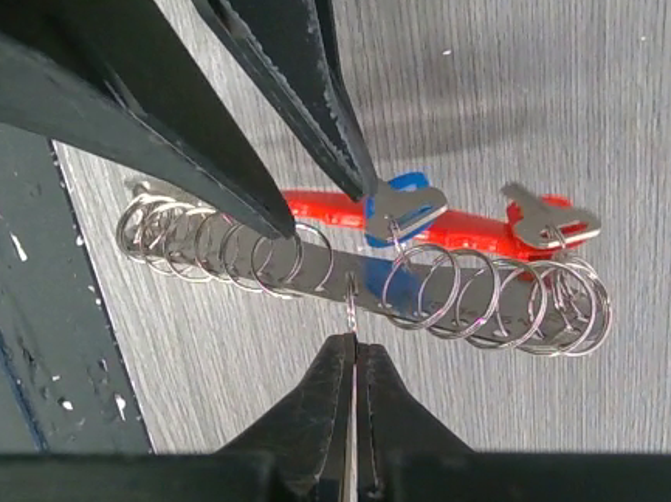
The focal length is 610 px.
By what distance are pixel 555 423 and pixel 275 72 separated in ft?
0.864

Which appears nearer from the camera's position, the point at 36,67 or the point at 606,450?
the point at 36,67

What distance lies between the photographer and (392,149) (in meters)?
0.261

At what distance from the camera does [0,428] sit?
325mm

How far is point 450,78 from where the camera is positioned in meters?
0.249

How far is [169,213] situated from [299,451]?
0.127m

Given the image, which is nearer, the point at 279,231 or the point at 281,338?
the point at 279,231

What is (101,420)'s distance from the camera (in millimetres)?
322

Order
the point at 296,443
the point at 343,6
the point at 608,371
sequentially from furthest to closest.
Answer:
the point at 608,371 > the point at 343,6 > the point at 296,443

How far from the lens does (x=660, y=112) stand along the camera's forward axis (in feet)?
0.814

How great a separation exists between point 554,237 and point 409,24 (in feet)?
0.382

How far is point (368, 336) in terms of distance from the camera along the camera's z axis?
29.4 centimetres

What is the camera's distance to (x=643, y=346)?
28.8cm

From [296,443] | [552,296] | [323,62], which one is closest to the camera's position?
[296,443]

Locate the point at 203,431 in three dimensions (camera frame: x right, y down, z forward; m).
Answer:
(-0.070, 0.096, 0.321)

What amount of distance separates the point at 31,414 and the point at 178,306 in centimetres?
10.8

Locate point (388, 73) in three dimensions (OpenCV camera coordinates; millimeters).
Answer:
(22, -72, 250)

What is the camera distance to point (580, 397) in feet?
0.985

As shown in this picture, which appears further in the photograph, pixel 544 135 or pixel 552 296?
pixel 544 135

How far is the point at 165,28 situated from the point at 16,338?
226mm

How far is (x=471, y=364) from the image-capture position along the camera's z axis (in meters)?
0.297

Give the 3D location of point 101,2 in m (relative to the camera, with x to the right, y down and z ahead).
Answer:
(-0.043, -0.045, 0.114)

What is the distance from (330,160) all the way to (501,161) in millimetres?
145
